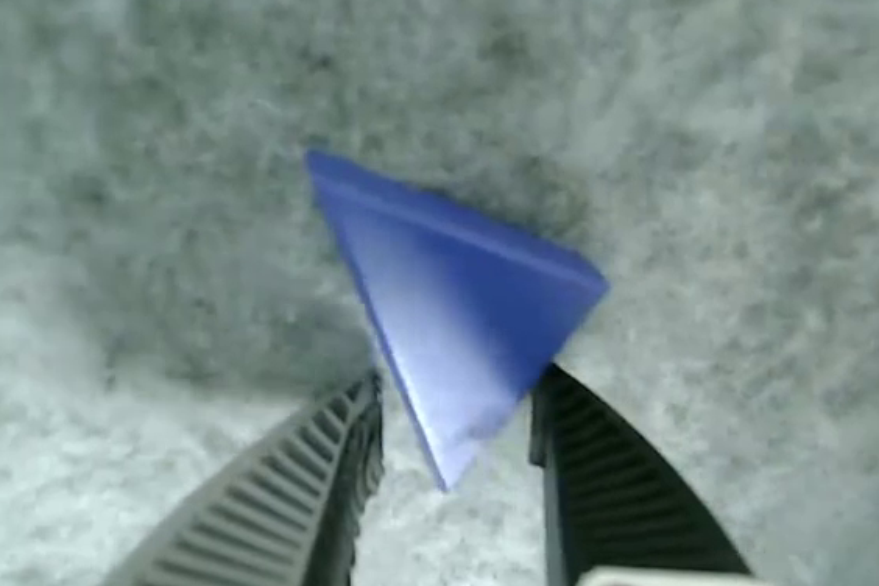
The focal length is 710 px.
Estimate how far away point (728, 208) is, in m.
0.117
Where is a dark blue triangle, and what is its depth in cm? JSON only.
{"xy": [476, 301], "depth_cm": 10.6}
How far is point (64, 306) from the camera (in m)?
0.107
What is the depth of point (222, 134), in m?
0.097
